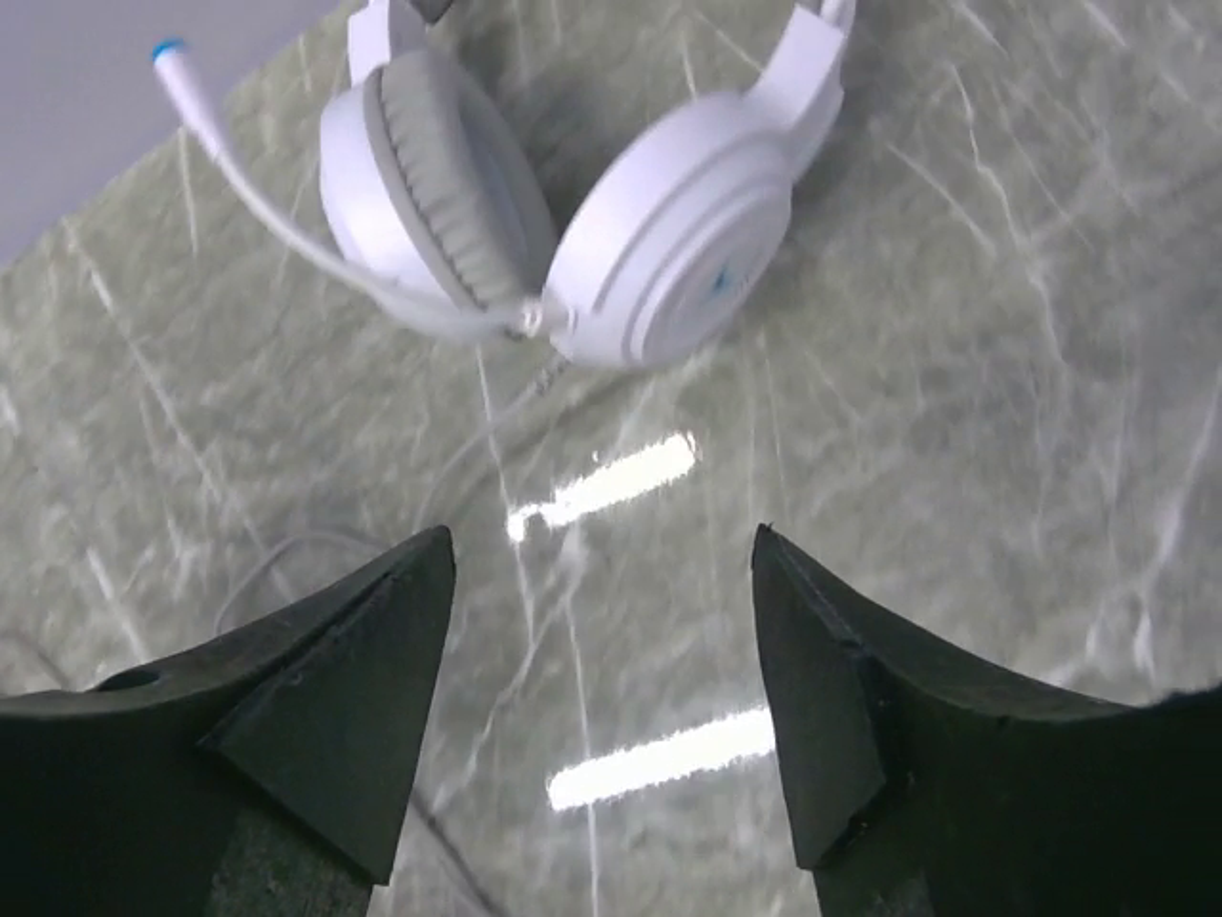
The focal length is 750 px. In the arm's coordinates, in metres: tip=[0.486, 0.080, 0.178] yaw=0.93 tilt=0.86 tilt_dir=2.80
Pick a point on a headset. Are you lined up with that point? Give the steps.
Headset: at (434, 209)
Going straight down, the gripper lands at: (747, 476)
Gap right in the image ≈ -0.079 m
Gap up in the image ≈ 0.088 m
Image right, in the arm's axes = (cos(yaw), sin(yaw)) = (cos(0.93), sin(0.93)) = (0.598, 0.802)
Image up, in the arm's axes = (-sin(yaw), cos(yaw)) = (-0.802, 0.598)
Move = gap right × image right + gap up × image up = -0.079 × (0.598, 0.802) + 0.088 × (-0.802, 0.598) = (-0.118, -0.011) m
Goal = tip + move = (0.486, 0.080) + (-0.118, -0.011) = (0.368, 0.069) m
Length of the move = √((-0.118)² + (-0.011)²) = 0.119 m
Lined up (within 0.02 m)? 0.119 ≥ 0.02, so no
